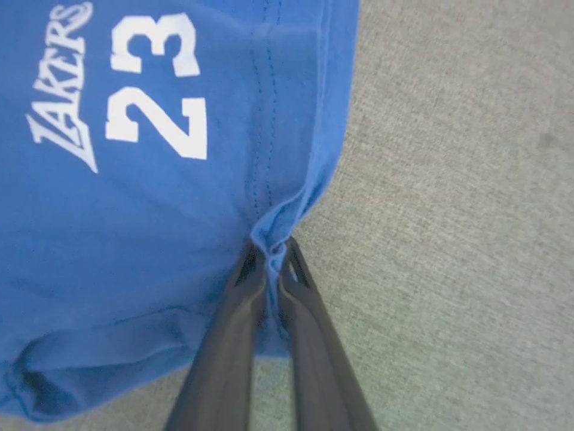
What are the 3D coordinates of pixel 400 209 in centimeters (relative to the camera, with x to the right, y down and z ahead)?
(3.9, -0.2, 10.6)

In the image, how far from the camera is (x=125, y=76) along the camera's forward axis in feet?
0.28

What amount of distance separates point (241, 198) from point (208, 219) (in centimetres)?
1.2

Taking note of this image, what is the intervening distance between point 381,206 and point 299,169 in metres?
0.03

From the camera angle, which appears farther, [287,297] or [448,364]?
[448,364]

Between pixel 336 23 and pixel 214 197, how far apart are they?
0.230ft

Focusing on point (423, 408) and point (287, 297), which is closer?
point (287, 297)

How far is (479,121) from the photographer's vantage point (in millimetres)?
113

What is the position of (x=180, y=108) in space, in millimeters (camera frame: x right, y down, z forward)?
(-33, -33, 89)

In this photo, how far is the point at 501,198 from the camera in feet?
0.37

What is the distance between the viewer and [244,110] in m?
0.09

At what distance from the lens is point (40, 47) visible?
0.08m

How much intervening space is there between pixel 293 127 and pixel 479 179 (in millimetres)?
72

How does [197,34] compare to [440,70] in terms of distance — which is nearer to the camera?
[197,34]

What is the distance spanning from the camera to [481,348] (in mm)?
109

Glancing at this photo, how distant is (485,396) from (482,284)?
4.0 cm

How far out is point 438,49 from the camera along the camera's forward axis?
0.11 metres

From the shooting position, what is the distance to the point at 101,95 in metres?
0.09

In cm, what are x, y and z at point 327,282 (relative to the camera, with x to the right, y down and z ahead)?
(1.4, 2.2, 10.1)

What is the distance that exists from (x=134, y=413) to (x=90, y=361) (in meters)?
0.02

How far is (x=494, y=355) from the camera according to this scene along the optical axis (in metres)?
0.11
